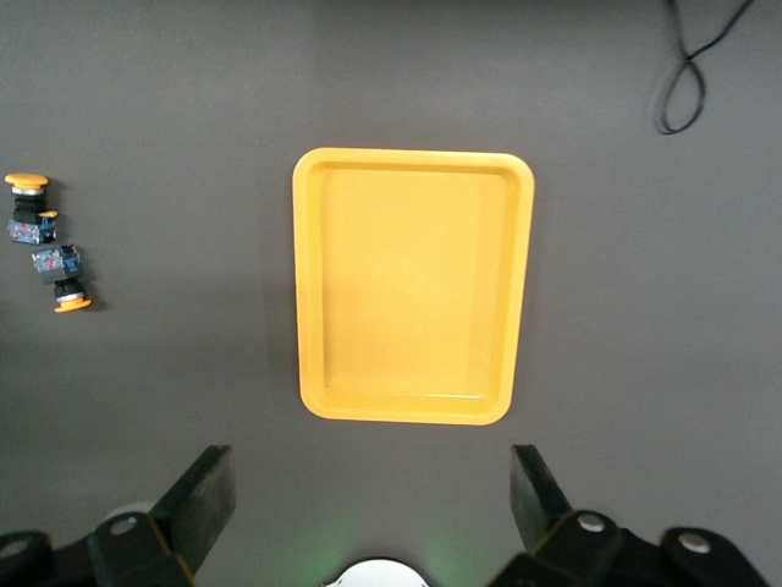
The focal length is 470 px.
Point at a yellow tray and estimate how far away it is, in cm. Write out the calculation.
Pixel: (411, 239)
Endpoints: (404, 421), (414, 150)
Size in the image = √((414 - 404)² + (421 - 150)²) = 271 px
Real size ≈ 33.4 cm
Depth = focal length · real size / size in the image = 470 · 33.4 / 271 = 57.9 cm
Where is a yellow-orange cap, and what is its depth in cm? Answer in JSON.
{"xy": [20, 180], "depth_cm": 53.7}
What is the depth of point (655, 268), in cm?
56.4
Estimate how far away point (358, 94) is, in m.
0.522
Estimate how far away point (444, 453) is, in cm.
65.1
